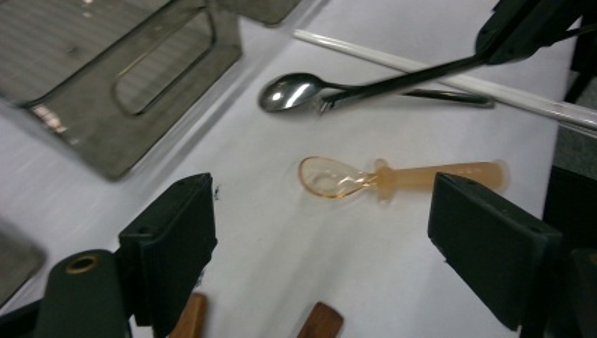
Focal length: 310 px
Please report the distance between the lens and the spot at 275,26. Give it in cm. Tell me briefly. 28.0 centimeters or so.
Compare the depth of the spot at 323,254 and the spot at 180,164; which is closer to the camera? Answer in a sentence. The spot at 323,254 is closer to the camera.
What's the depth of the spot at 187,21 in this frame, in cm? Answer in a sentence. The depth is 18.6 centimeters.
Of the spot at 241,57 and the spot at 100,247, which one is farther from the camera? Tell me briefly. The spot at 241,57, I'd say.
Range to the spot at 313,200, in cm? Tell me briefly. Around 19.4 centimeters.
Q: distance between the spot at 275,26 and the spot at 323,254, in cm? Tell me briefly. Straight line: 21.1 centimeters.
Report the point-to-point distance between the spot at 180,164 and the spot at 187,21. Give it in cm. Tell me briefly. Close to 9.0 centimeters.
